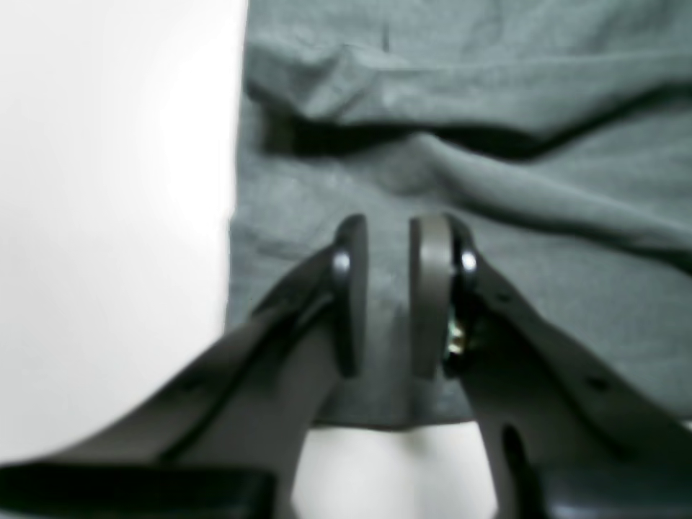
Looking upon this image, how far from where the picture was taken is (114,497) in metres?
0.042

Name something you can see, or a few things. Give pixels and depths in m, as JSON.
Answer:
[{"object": "T-shirt", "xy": [615, 216], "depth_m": 0.146}]

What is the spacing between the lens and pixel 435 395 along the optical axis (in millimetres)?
143

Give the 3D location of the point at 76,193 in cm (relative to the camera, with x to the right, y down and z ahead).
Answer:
(-11.2, -2.8, 18.1)

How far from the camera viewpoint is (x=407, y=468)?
0.140 m

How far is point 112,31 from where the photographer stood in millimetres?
199

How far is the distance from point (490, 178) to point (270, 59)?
9.2 centimetres

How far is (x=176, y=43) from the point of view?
192 mm

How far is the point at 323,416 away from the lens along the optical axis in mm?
147

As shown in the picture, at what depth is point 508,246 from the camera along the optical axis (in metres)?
0.151

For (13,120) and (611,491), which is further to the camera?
(13,120)

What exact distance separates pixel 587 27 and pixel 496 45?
45mm

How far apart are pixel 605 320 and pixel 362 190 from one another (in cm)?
11.1

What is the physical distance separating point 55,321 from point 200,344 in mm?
60

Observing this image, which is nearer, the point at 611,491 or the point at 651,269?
the point at 611,491

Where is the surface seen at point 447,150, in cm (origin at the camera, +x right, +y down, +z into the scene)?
(4.2, -4.5, 15.6)

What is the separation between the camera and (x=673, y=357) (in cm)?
13.6
